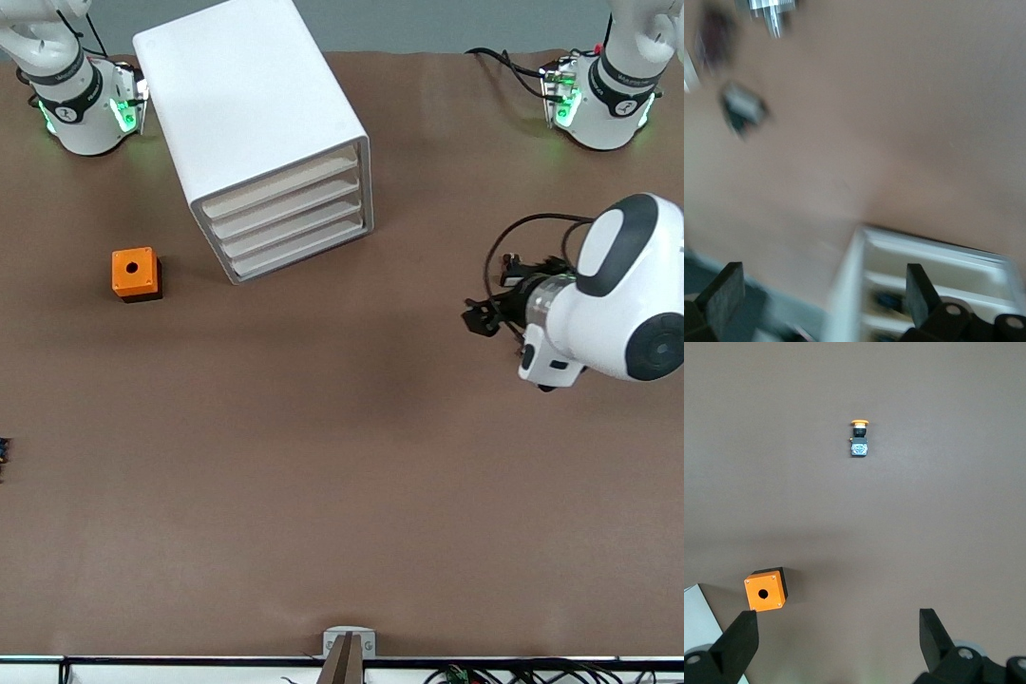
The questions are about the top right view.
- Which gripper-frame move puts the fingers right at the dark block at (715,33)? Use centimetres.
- 12.0 cm to the left; 19.6 cm up; 13.3 cm forward
